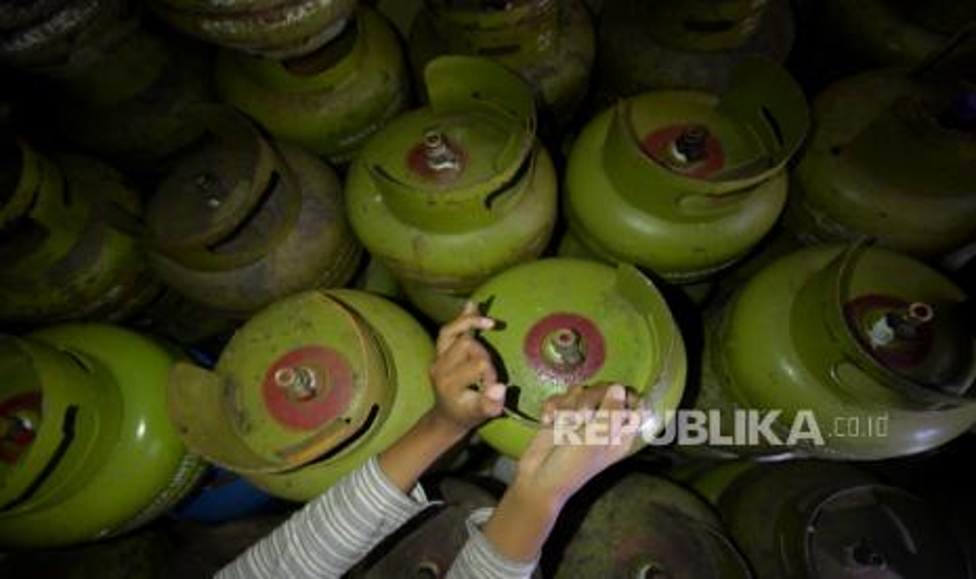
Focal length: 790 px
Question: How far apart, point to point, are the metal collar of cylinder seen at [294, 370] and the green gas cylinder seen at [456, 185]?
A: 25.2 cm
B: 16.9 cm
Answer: A

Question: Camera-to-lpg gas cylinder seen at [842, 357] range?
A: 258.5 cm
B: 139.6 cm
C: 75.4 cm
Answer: C

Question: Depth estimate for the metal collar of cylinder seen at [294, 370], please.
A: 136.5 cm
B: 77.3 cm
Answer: B

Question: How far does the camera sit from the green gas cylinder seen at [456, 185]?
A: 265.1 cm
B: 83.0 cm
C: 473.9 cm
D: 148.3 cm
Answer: B

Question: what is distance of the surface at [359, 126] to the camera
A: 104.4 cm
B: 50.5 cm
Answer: A

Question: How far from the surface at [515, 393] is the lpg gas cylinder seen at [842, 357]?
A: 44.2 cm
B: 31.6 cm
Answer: B

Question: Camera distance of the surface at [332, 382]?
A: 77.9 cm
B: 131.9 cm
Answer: A

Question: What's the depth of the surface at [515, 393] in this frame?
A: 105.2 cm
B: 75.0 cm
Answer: B

